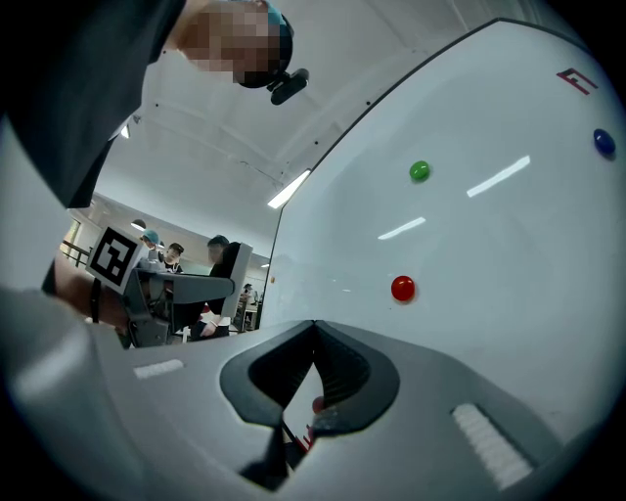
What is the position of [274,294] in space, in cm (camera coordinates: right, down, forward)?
(-16.2, 18.7, 57.3)

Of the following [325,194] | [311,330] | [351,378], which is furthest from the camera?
[325,194]

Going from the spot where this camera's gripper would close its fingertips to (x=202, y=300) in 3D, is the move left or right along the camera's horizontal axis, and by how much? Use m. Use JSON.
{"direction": "left", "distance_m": 0.130}

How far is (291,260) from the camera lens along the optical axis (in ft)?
1.63

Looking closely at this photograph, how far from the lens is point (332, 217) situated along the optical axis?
35.2cm

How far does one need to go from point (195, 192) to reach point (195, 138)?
57.14 inches

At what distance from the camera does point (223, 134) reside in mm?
2130

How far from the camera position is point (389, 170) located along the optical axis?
0.23 m

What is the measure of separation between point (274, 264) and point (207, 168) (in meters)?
3.77

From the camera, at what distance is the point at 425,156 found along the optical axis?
16.7 cm

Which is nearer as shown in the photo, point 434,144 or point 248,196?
point 434,144

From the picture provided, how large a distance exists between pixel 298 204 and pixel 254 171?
120.97 inches

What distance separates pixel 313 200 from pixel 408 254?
38.1 cm

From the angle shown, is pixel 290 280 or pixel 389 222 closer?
pixel 389 222

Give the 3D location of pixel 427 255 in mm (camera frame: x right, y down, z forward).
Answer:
(131, 9, 145)

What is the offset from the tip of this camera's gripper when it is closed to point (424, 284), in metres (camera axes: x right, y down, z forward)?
(0.130, -0.012, 0.034)

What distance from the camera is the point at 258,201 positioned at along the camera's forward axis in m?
3.97

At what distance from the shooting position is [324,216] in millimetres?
385

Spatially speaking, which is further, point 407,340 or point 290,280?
point 290,280

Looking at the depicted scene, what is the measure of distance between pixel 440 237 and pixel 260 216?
442.3 centimetres

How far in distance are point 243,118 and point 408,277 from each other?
311.7 centimetres

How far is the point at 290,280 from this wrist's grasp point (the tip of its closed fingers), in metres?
0.36

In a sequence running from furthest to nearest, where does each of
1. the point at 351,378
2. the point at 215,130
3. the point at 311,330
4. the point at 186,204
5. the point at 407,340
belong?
the point at 186,204 → the point at 215,130 → the point at 407,340 → the point at 311,330 → the point at 351,378

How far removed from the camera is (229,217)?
372.1 cm

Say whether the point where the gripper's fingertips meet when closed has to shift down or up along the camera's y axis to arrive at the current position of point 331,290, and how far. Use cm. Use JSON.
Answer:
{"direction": "down", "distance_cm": 2.9}

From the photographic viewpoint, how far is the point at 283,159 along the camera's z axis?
8.737 feet

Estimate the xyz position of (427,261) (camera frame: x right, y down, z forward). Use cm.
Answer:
(12.9, 1.6, 14.3)
